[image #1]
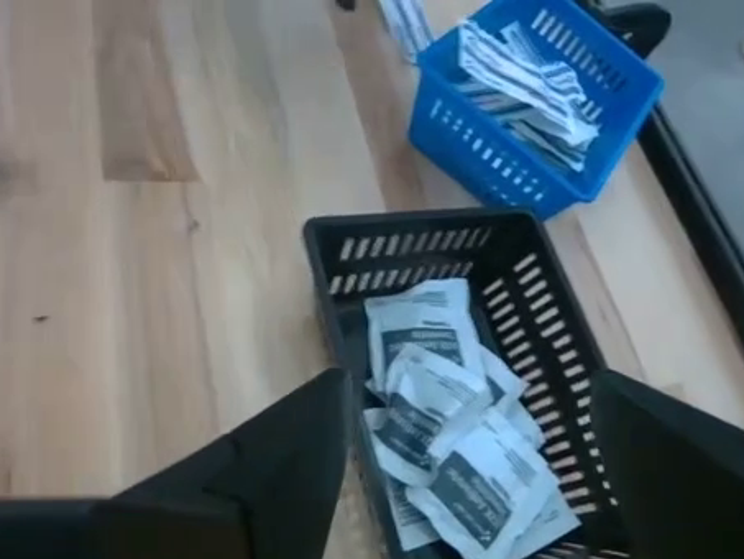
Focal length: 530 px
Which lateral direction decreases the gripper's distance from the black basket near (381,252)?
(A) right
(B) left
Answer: (B) left
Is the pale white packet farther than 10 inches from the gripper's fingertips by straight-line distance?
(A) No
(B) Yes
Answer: (A) No
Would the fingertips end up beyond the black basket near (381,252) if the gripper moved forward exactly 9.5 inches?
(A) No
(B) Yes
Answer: (B) Yes
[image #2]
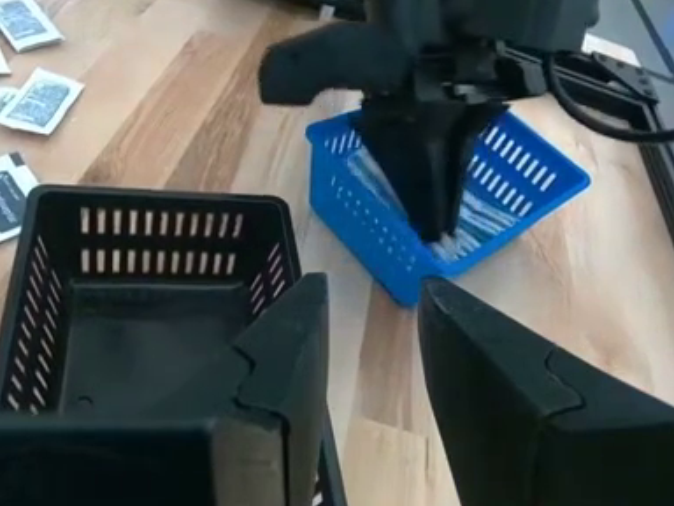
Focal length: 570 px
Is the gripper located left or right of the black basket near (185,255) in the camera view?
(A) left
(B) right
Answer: (B) right
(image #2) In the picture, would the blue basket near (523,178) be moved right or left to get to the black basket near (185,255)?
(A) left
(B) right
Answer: (A) left
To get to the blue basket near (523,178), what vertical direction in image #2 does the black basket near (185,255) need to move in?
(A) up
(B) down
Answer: (A) up
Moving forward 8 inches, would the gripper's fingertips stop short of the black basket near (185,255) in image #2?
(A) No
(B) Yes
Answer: (A) No
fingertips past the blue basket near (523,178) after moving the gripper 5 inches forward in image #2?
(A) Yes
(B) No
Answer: (B) No
